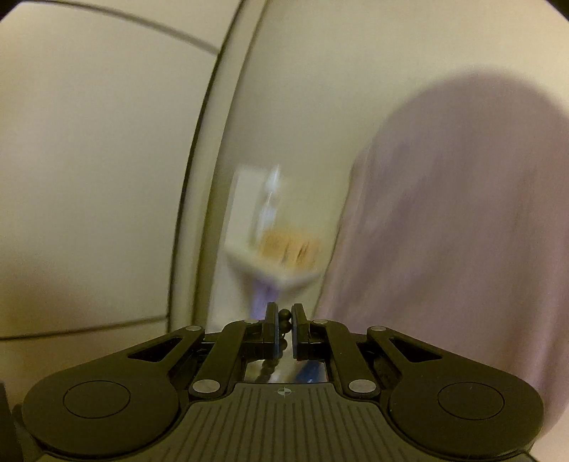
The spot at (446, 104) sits 9.2 inches from the camera.
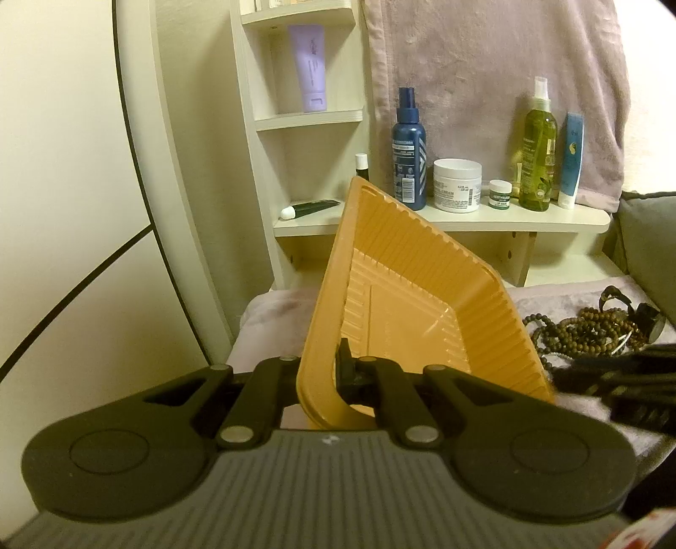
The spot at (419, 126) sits 12.9 inches from the camera.
